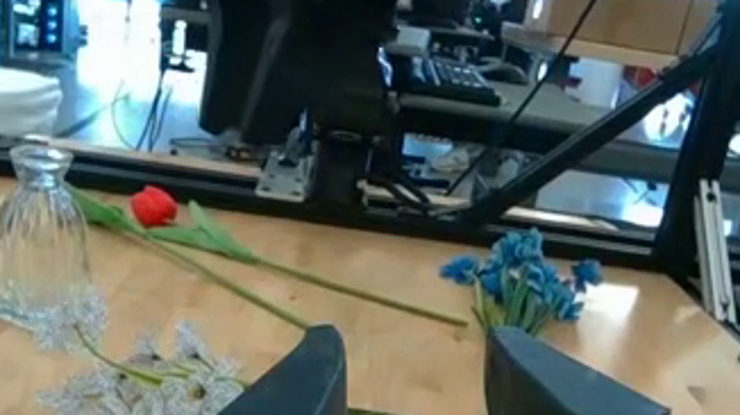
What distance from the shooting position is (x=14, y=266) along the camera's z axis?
47.5 centimetres

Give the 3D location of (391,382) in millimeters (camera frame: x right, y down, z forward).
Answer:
(14, 118, 491)

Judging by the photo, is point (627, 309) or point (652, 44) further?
point (652, 44)

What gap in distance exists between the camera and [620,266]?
817 mm

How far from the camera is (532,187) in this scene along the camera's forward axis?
79.3cm

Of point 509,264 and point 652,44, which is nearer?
point 509,264

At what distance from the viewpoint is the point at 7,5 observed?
4.259m

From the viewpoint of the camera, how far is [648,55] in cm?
239.7

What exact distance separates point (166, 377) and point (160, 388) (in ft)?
0.043

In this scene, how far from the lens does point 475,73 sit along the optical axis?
1.604 metres

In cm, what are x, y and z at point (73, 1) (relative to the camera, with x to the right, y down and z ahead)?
(-178.9, -124.2, 443.7)

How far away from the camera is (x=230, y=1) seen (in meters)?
0.347

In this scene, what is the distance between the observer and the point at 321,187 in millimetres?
771

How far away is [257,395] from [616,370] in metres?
0.538

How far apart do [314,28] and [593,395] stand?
0.254 metres

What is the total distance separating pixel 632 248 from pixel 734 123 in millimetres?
165

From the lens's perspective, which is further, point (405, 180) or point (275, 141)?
point (405, 180)
